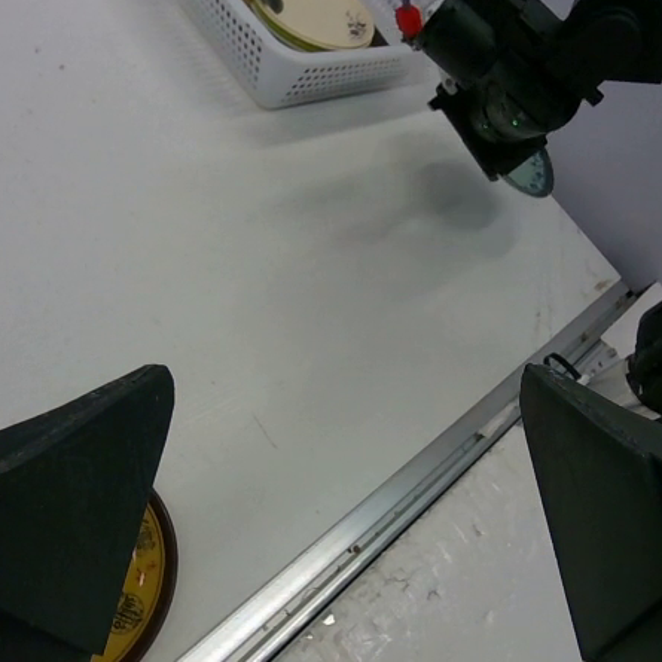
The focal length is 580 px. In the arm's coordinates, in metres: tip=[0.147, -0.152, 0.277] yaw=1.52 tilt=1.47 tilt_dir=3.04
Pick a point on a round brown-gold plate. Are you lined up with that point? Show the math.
Round brown-gold plate: at (143, 603)
Where the gripper would land if lowered straight down: (159, 560)
Offset right in the picture ~ -0.005 m
Offset up in the picture ~ -0.025 m
Picture right, in the arm's axes = (cos(yaw), sin(yaw)) = (cos(1.52), sin(1.52)) = (0.051, 0.999)
Picture up, in the arm's axes = (-sin(yaw), cos(yaw)) = (-0.999, 0.051)
Move = offset right * picture right + offset up * picture up = -0.005 * (0.051, 0.999) + (-0.025) * (-0.999, 0.051) = (0.025, -0.006) m
Target = tip + move = (0.147, -0.152) + (0.025, -0.006) = (0.172, -0.158) m
Length of the move = sqrt(0.025**2 + (-0.006)**2) = 0.026 m
Lined up (within 0.02 m)? 0.026 >= 0.02, so no
